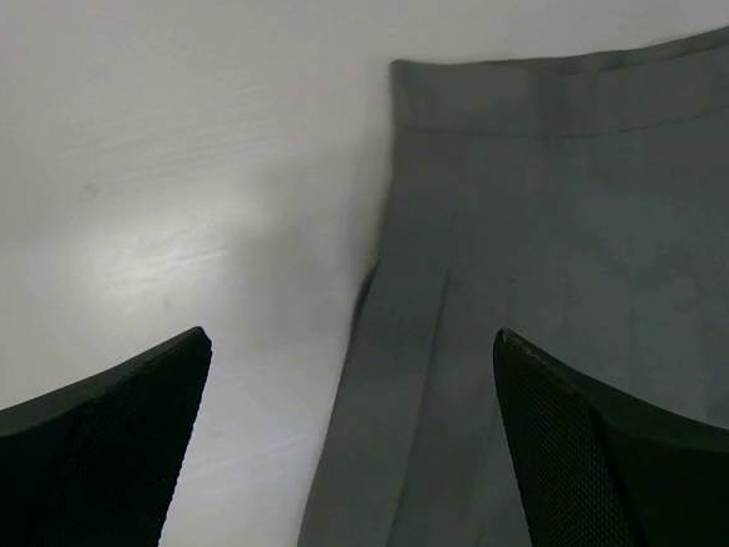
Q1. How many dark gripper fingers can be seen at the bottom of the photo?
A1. Two

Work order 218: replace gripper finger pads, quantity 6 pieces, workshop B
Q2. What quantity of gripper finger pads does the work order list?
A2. 6 pieces

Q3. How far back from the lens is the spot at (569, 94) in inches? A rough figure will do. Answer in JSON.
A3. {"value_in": 13}

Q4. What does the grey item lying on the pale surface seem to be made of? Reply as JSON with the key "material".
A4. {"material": "fabric"}

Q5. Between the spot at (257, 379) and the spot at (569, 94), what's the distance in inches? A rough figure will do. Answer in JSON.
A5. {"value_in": 11}

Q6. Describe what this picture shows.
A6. A piece of dark grey cloth with a stitched hem lies on a shiny pale surface, with two black textured gripper fingers in the foreground.

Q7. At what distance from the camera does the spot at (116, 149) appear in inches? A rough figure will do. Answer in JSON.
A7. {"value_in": 11}

